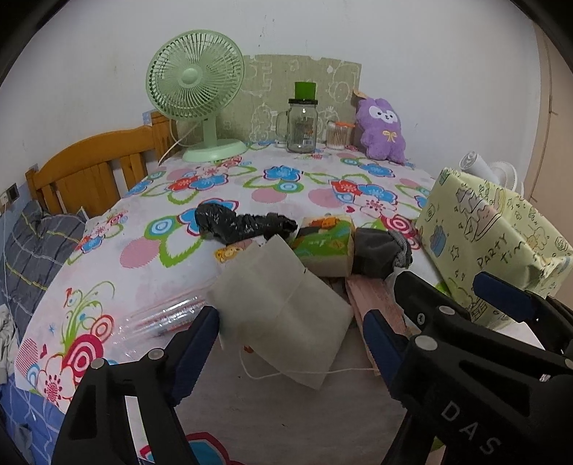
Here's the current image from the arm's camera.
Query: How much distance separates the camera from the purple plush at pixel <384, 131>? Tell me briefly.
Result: Close to 51.5 cm.
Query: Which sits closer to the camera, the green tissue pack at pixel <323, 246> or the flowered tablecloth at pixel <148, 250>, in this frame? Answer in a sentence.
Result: That would be the green tissue pack.
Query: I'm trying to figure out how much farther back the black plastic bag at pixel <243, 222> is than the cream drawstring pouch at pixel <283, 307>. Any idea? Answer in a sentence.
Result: The black plastic bag at pixel <243, 222> is 9.9 cm farther back.
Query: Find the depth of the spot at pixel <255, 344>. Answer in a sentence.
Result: The spot at pixel <255, 344> sits about 11.1 cm away.
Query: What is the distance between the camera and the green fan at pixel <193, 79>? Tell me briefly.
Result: 34.0 cm.
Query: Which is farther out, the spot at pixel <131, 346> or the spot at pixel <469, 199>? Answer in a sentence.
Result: The spot at pixel <469, 199> sits farther back.
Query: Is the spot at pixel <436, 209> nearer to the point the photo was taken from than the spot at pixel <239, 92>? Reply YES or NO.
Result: YES.
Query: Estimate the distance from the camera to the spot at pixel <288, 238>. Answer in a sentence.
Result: That's 23.6 cm.
